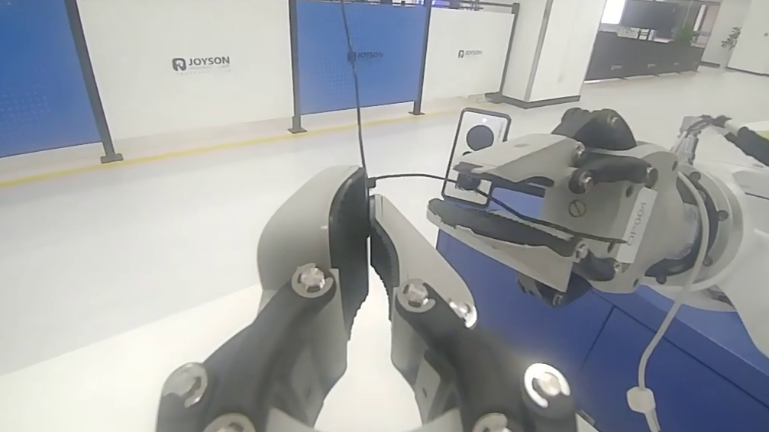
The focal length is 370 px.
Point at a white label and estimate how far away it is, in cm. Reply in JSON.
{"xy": [626, 253], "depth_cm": 20.9}
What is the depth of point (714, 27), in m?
5.227
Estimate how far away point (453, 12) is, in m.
3.639
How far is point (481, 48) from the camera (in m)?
4.044
